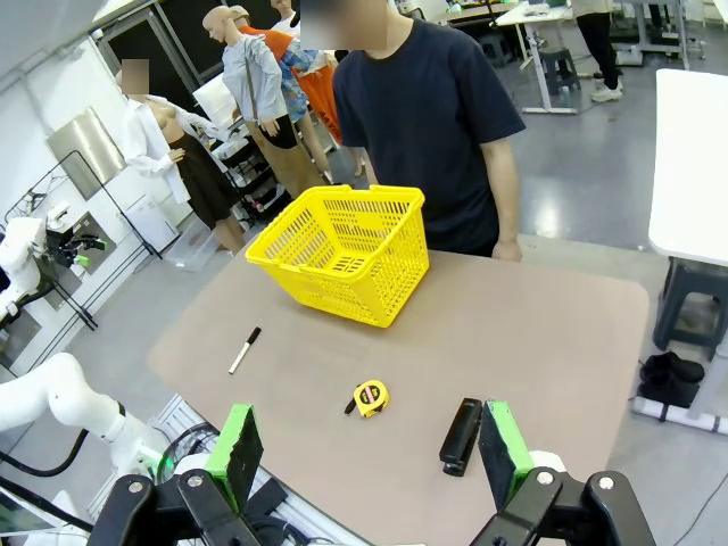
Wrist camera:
Roughly where is the round yellow tape measure relative to the camera, in centimetres? Use x right, y down, z forward for the axes and give x, y, z.
Answer:
(1.0, 20.3, 70.4)
